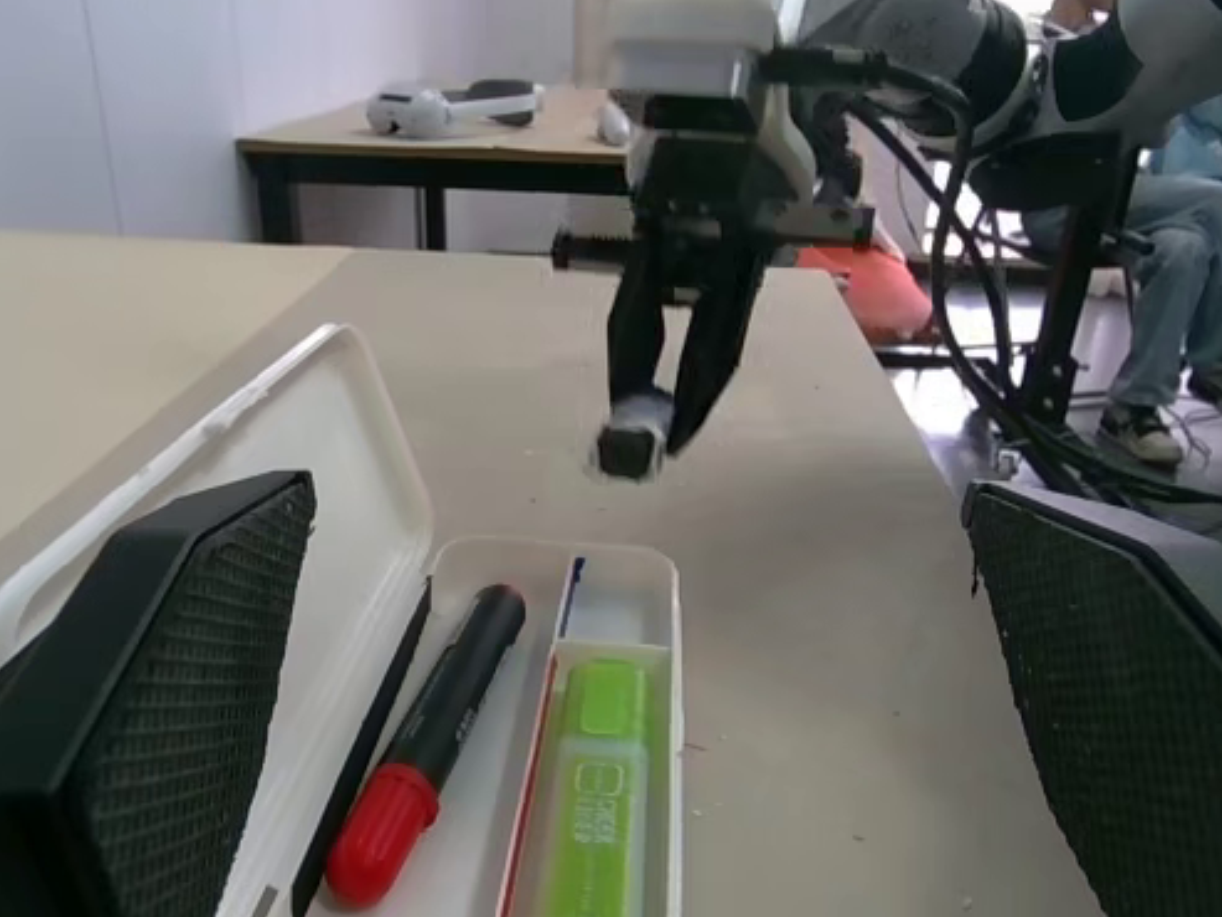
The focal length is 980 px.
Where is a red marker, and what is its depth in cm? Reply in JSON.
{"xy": [395, 806], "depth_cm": 23.4}
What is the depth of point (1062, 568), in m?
0.08
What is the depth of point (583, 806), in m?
0.25
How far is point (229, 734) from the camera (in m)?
0.08
